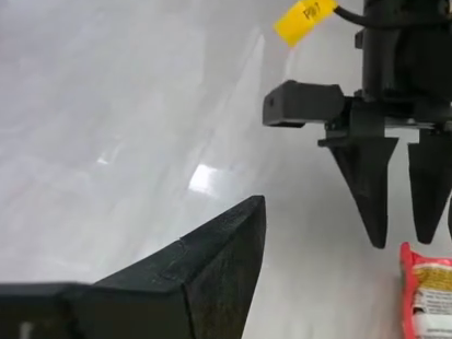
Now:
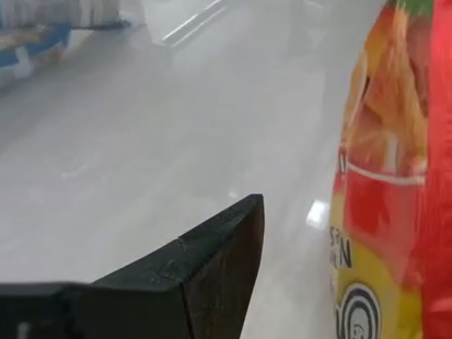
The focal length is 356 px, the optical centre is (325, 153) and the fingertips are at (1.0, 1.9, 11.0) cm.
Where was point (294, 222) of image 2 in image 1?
[175, 188]
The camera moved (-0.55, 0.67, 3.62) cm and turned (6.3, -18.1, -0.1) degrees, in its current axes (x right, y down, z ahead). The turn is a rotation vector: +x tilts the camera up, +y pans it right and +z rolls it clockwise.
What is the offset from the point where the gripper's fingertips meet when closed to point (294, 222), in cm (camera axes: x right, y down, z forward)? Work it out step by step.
Same point in image 1: (175, 188)
Lens distortion: small
With the camera's turn undone = (175, 188) rotated by (-6.3, 18.1, 0.1) degrees = (294, 224)
Parallax in y = 224 - 222 = 2 px, too small to triangulate
Depth ~ 22.0 cm
Right of the camera = (x - centre x) * depth / focal length = (294 - 325) * 22.0 / 356 = -1.9 cm
Down from the camera = (y - centre y) * depth / focal length = (222 - 153) * 22.0 / 356 = 4.3 cm
Offset = (right, down, depth) - fingertips = (-1.9, 4.3, 22.0) - (1.0, 1.9, 11.0) = (-2.9, 2.4, 11.0) cm
Is that point where the fingertips would close? no
